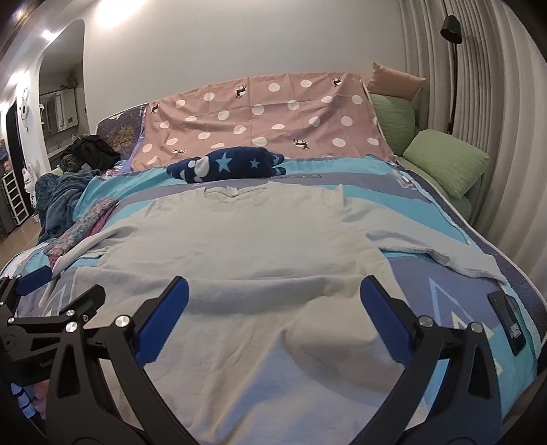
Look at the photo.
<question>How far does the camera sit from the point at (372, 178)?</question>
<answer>57.9 centimeters</answer>
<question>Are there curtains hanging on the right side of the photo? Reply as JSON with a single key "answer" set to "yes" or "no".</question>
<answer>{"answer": "yes"}</answer>
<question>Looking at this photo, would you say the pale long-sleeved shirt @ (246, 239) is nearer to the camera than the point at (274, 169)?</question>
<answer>yes</answer>
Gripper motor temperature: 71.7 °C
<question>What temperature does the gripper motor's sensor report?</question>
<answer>71.7 °C</answer>
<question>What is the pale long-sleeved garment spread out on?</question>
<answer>It is spread out on a bed.</answer>
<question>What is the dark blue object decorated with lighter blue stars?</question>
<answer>It is a pillow or cushion.</answer>
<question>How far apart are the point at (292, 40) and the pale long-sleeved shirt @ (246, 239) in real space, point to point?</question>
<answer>139.6 centimeters</answer>
